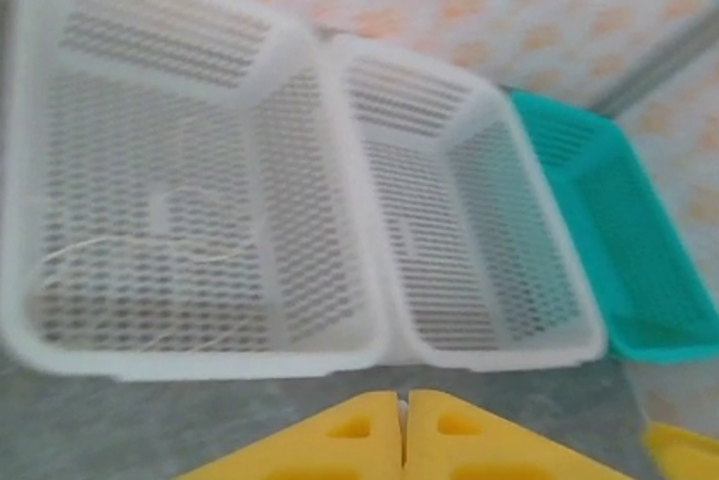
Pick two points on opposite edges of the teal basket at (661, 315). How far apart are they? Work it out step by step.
True size ≈ 35.7 cm
Edges: (549, 98), (679, 359)
Apparent size = sqrt((679 - 549)^2 + (359 - 98)^2) = 292 px
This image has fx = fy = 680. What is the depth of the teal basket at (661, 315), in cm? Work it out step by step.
Depth = focal length * true size / apparent size = 680 * 35.7 / 292 = 83.1 cm
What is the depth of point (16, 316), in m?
0.352
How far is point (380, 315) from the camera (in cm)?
50.8
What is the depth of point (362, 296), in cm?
52.0
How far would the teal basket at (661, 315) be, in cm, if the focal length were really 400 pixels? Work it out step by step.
Depth = focal length * true size / apparent size = 400 * 35.7 / 292 = 48.9 cm
